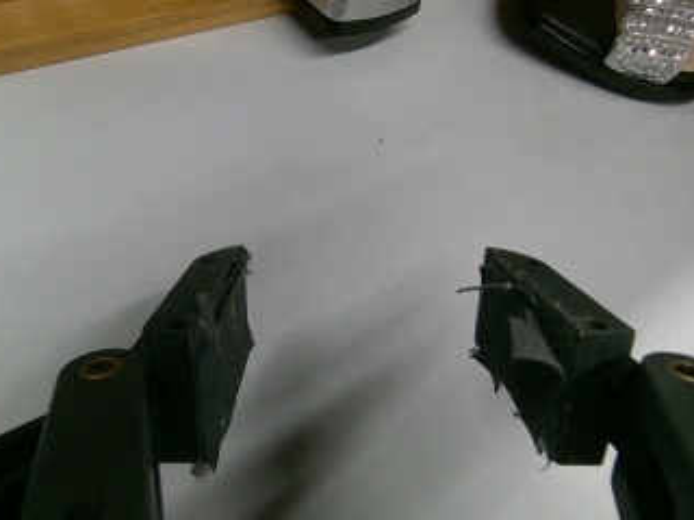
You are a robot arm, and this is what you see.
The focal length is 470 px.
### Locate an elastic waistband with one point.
can't see any elastic waistband

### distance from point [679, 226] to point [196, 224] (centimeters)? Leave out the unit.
18.3

